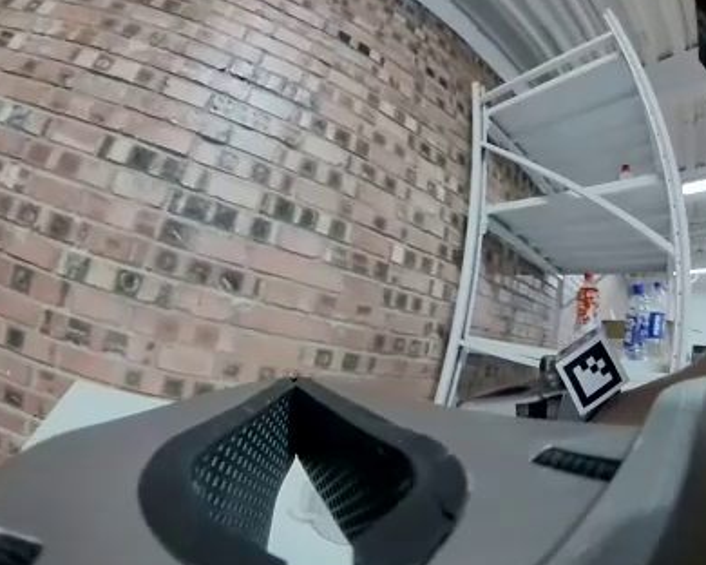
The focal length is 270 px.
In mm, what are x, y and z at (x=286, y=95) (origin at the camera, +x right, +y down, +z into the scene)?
(-149, -461, 559)

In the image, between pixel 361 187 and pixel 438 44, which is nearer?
pixel 361 187

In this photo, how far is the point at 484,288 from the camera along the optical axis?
3.386ft

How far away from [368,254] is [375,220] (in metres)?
0.10

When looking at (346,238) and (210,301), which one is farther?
(346,238)

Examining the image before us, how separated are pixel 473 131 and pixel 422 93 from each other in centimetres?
24.3

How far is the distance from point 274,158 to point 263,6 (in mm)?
491

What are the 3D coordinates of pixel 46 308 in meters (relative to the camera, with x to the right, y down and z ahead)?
(-0.555, 0.080, 0.319)

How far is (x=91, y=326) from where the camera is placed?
37.3cm

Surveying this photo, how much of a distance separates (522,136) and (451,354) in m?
0.93

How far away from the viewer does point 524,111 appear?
0.86m

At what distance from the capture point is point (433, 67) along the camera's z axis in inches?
34.25

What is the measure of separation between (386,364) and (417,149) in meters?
0.65

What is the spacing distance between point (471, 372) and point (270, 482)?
3.562ft

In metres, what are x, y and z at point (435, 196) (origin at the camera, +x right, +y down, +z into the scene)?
(0.271, -0.268, 0.851)

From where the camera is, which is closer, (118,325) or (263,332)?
(118,325)

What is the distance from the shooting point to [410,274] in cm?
79.7

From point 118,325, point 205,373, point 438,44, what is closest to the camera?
point 118,325

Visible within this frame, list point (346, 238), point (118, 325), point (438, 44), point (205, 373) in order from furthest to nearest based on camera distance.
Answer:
point (438, 44)
point (346, 238)
point (205, 373)
point (118, 325)

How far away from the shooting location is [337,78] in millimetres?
637

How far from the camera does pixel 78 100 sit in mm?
299

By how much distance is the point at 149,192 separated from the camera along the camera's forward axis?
41.5 centimetres

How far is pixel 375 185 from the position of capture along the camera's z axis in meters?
0.71
